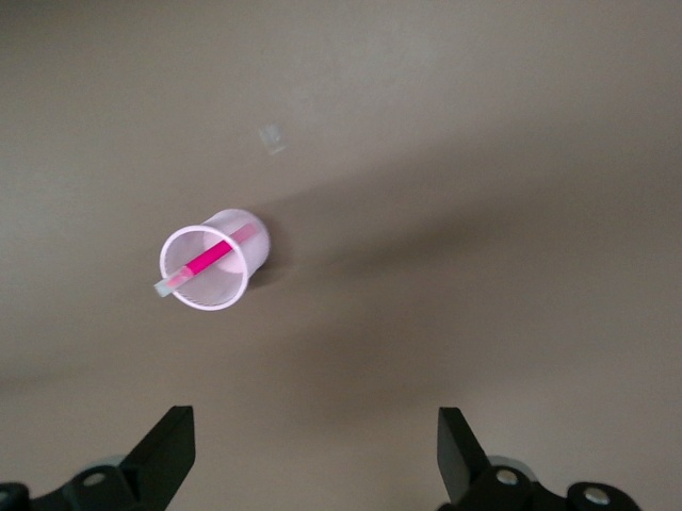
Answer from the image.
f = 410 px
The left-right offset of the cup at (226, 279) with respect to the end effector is 13.0 centimetres left.
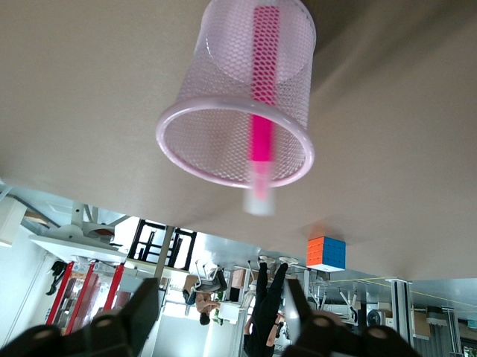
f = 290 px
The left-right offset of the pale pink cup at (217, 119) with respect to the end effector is 0.6 centimetres left.
